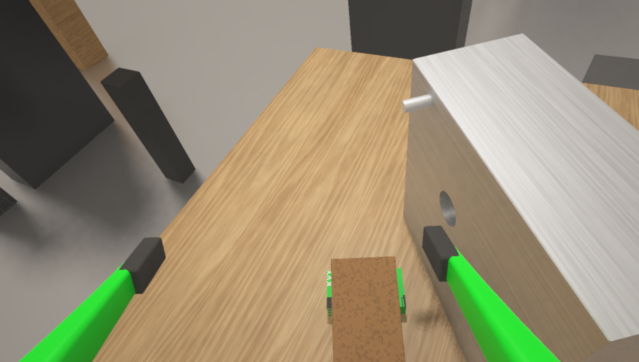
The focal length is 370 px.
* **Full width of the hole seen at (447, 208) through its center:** 2 cm
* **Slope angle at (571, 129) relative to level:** 0°
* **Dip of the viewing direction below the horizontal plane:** 49°
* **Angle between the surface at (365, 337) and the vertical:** 75°
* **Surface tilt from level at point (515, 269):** 90°
